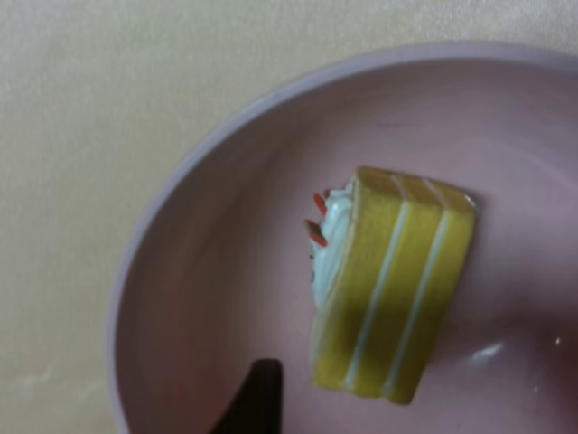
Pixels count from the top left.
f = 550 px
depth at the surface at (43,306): 9 inches.
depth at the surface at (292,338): 8 inches.
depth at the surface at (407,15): 7 inches.
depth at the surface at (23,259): 8 inches.
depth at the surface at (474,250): 7 inches.
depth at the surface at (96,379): 9 inches.
